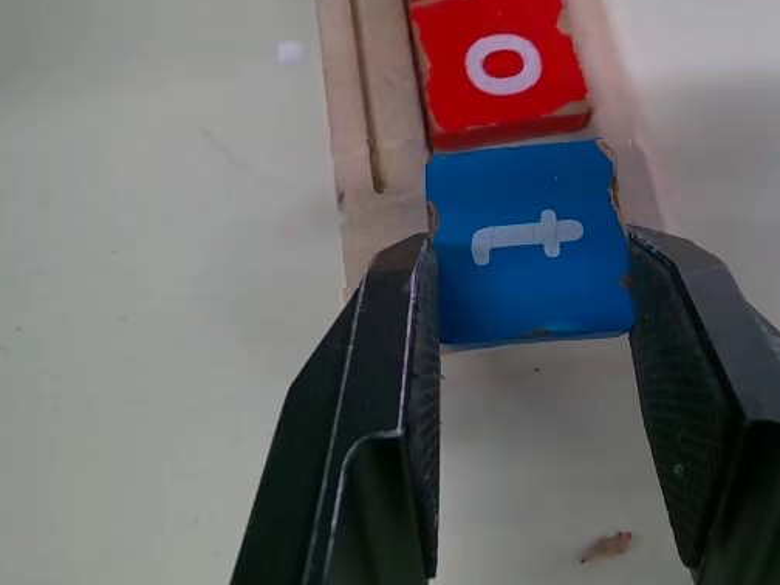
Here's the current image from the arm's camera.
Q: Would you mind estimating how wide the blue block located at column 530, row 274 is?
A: I'd say 1.2 inches.
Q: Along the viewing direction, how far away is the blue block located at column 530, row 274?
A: Close to 3.7 inches.
